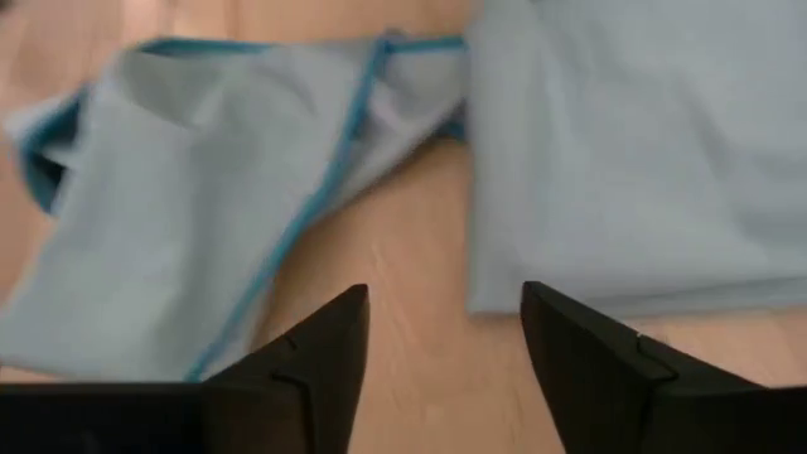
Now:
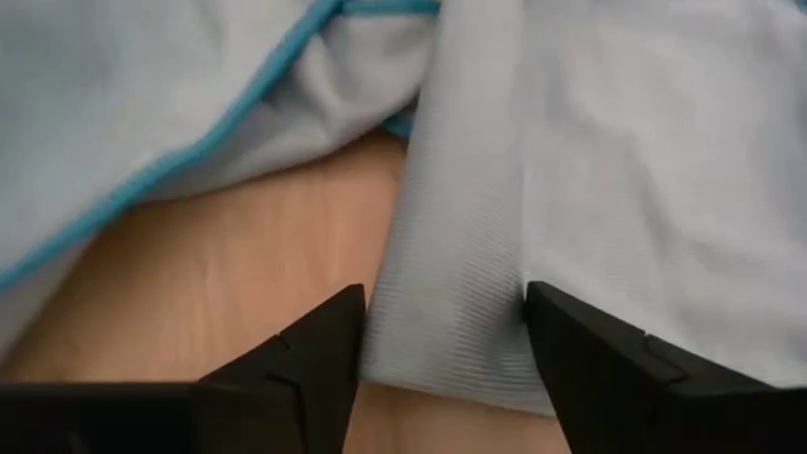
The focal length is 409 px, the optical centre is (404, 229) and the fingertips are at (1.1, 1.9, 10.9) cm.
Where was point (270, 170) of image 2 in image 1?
[370, 184]
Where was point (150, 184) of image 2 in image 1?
[302, 222]
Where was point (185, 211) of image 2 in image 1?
[335, 223]
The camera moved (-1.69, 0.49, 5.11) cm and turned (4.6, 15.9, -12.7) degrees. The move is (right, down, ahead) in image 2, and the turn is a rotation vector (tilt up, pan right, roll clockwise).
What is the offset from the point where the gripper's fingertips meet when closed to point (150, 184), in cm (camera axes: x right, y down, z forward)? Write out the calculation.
Same point in image 1: (302, 222)
Lens distortion: small, but there's too little parallax to triangulate reliably
Estimated depth ~ 11.0 cm
Right of the camera = (x - centre x) * depth / focal length = (150 - 404) * 11.0 / 409 = -6.8 cm
Down from the camera = (y - centre y) * depth / focal length = (184 - 229) * 11.0 / 409 = -1.2 cm
From the fingertips = (right, down, depth) - fingertips = (-6.8, -1.2, 11.0) - (1.1, 1.9, 10.9) = (-7.9, -3.1, 0.1) cm
Would closing now pinch that exact spot? no
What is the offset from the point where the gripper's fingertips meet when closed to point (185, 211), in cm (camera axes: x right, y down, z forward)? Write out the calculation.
Same point in image 1: (335, 223)
Lens distortion: small
With the camera's turn undone = (335, 223) rotated by (-4.6, -15.9, 12.7) degrees = (210, 227)
Shift in x = 210 - 185 = 25 px
Pixels from centre = 210 - 404 = -194 px
Depth = (focal length * move right - pixels from centre * move ahead) / shift = (409 * (-1.69) - (-194) * 5.11) / 25 = (-691.21 - (-991.34)) / 25 = 300.13 / 25 = 12.0 cm
Right of the camera = (x - centre x) * depth / focal length = (185 - 404) * 12.0 / 409 = -6.4 cm
Down from the camera = (y - centre y) * depth / focal length = (211 - 229) * 12.0 / 409 = -0.5 cm
From the fingertips = (right, down, depth) - fingertips = (-6.4, -0.5, 12.0) - (1.1, 1.9, 10.9) = (-7.5, -2.4, 1.1) cm
Would closing now pinch that exact spot? no
